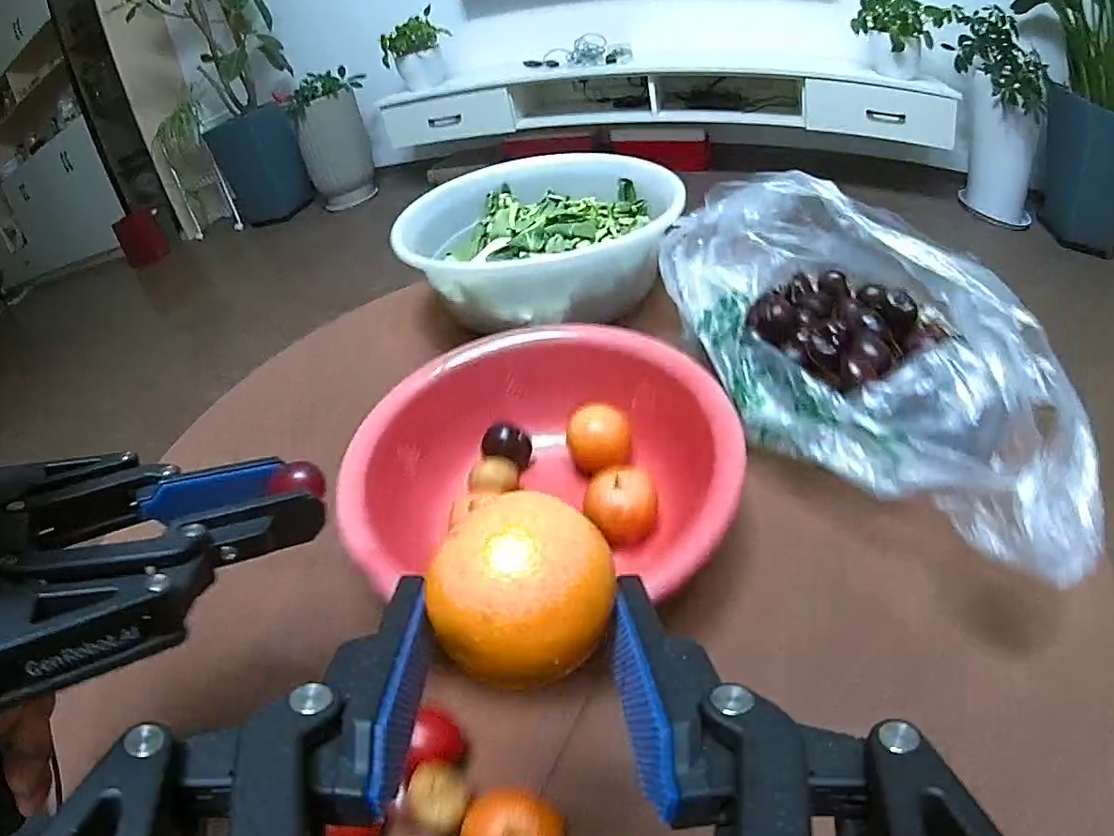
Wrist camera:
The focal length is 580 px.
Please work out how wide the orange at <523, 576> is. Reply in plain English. Approximately 1.5 inches.
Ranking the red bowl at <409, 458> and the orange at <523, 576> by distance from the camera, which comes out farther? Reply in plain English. The red bowl is further away.
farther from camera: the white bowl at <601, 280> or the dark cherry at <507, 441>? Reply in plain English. The white bowl is farther.
